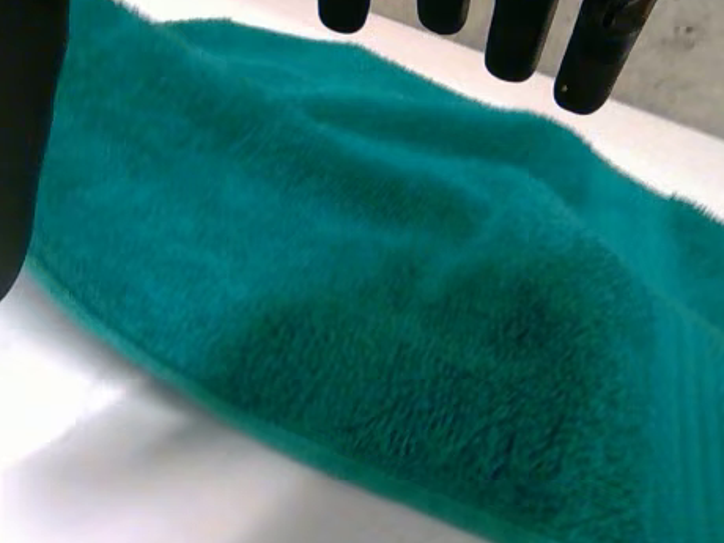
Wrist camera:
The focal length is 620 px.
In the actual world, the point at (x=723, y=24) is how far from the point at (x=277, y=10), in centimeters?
About 40.1 centimeters
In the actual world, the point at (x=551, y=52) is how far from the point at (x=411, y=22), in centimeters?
About 15.7 centimeters
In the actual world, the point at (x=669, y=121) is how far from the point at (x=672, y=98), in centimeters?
About 2.2 centimeters
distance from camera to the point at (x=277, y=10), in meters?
About 0.601 meters
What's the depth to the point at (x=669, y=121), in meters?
About 0.584 meters
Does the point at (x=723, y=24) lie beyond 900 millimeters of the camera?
No
